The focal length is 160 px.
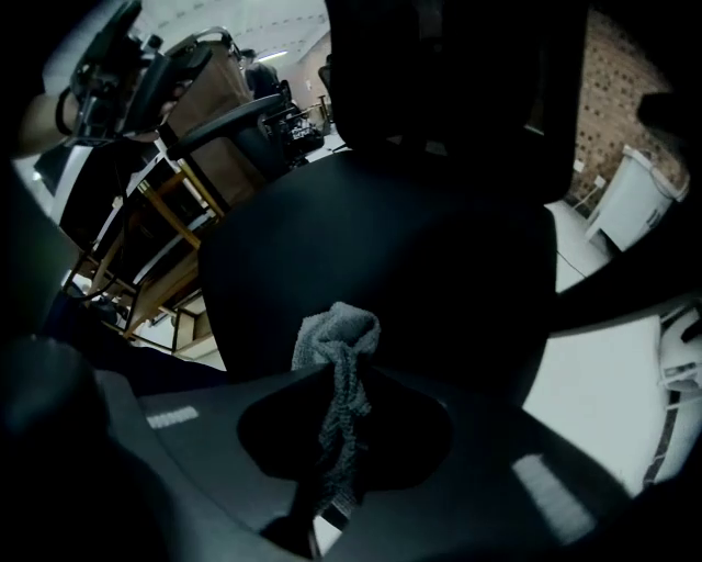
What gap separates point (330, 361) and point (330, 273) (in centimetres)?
8.8

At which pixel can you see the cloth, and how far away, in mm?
(335, 335), 106 mm

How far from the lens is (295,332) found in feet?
0.467

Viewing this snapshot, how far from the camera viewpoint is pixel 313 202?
0.232m

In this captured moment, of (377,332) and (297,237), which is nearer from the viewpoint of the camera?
(377,332)

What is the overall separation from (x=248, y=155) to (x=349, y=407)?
454 millimetres

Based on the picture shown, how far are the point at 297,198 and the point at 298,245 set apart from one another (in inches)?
4.39

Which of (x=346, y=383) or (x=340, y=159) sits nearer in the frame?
(x=346, y=383)

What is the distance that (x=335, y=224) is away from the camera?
7.76 inches

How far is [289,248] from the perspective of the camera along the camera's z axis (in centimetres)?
19.4

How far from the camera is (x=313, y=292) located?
15.7 centimetres

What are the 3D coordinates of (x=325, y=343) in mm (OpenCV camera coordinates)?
(-18, 40, 104)

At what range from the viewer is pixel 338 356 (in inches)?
3.85

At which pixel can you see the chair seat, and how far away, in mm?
(395, 253), 159 mm

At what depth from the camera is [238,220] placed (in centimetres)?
25.4

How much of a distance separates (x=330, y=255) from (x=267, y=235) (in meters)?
0.112

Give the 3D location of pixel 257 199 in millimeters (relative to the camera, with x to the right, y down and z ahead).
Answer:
(-185, -161, 278)

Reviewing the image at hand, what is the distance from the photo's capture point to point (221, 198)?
19.26 inches

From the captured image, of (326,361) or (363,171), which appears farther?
(363,171)
